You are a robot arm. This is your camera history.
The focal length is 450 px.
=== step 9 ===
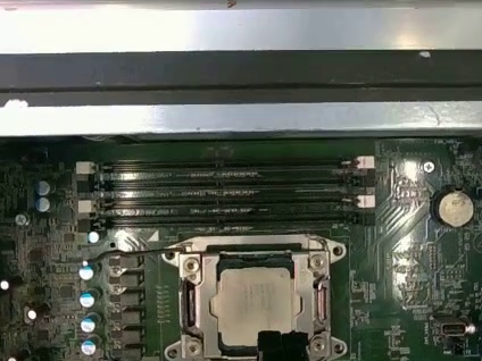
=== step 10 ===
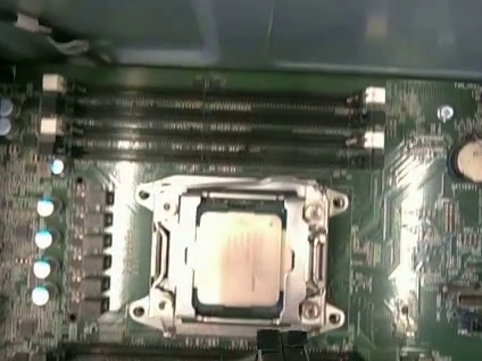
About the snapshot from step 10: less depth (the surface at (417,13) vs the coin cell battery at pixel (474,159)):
The surface at (417,13)
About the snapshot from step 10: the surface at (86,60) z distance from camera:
22.0 centimetres
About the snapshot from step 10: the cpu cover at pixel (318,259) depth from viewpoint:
21.2 centimetres
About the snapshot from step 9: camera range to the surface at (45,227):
25.3 centimetres
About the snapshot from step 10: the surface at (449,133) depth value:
22.0 centimetres
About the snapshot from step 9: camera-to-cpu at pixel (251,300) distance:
24.6 centimetres
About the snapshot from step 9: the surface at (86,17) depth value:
27.6 centimetres
